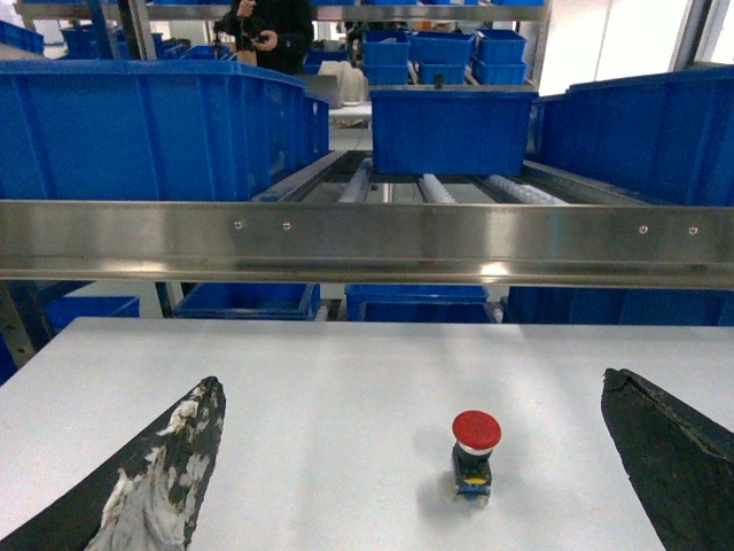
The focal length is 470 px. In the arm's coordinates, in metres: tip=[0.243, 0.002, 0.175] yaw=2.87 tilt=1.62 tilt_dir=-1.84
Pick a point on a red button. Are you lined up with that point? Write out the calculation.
Red button: at (474, 449)
Spot straight below the gripper: below the image
Offset right in the image ≈ 0.069 m
Offset up in the image ≈ 0.178 m
Image right, in the arm's axes = (cos(yaw), sin(yaw)) = (cos(2.87), sin(2.87)) = (-0.963, 0.268)
Image up, in the arm's axes = (-sin(yaw), cos(yaw)) = (-0.268, -0.963)
Move = offset right × image right + offset up × image up = 0.069 × (-0.963, 0.268) + 0.178 × (-0.268, -0.963) = (-0.114, -0.153) m
New position = tip + move = (0.243, 0.002) + (-0.114, -0.153) = (0.129, -0.151) m
Length of the move = √((-0.114)² + (-0.153)²) = 0.191 m
Lined up (within 0.02 m)? 0.191 ≥ 0.02, so no
